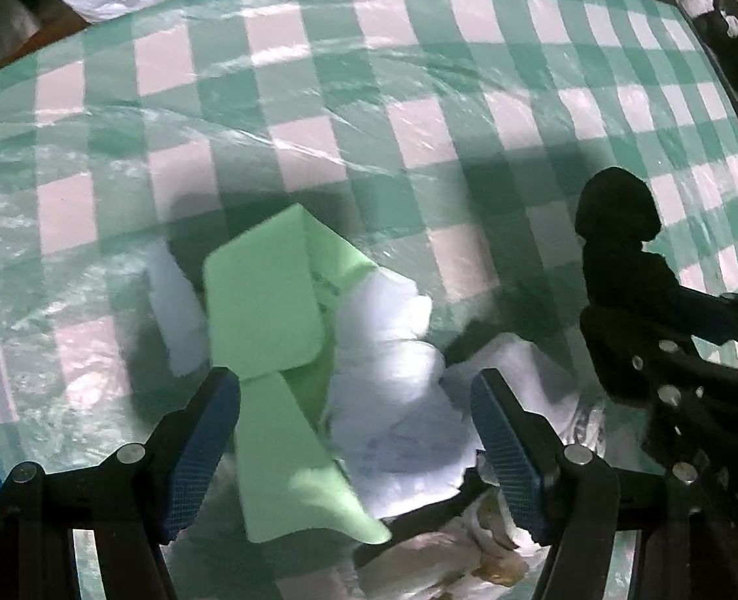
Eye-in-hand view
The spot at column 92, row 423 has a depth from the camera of 136 mm.
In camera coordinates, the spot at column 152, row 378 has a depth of 149 mm.
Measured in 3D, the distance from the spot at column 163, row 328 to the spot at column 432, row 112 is 164 mm.
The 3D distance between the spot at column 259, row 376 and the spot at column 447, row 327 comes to 89 mm.
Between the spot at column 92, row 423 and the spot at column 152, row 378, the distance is 36 mm.
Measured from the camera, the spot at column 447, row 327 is 186 mm away.
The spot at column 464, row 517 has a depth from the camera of 152 mm.
